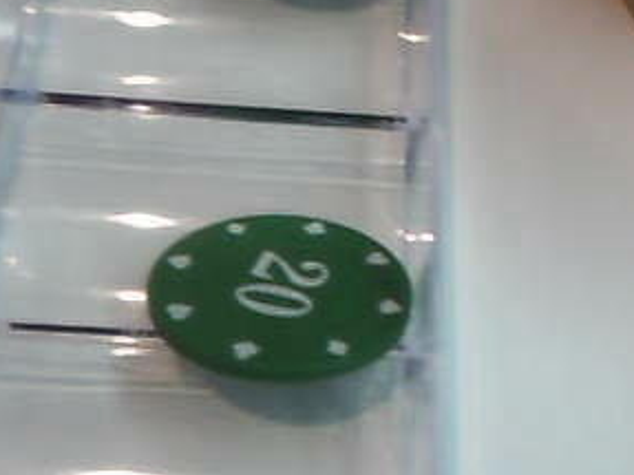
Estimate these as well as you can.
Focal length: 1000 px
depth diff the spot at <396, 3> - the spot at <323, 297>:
5.1 cm
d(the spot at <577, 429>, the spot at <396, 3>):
8.9 cm
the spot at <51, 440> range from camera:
14.7 cm
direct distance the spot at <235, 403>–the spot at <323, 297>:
2.2 cm
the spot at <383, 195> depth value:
17.1 cm
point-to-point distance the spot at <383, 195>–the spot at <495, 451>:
4.8 cm
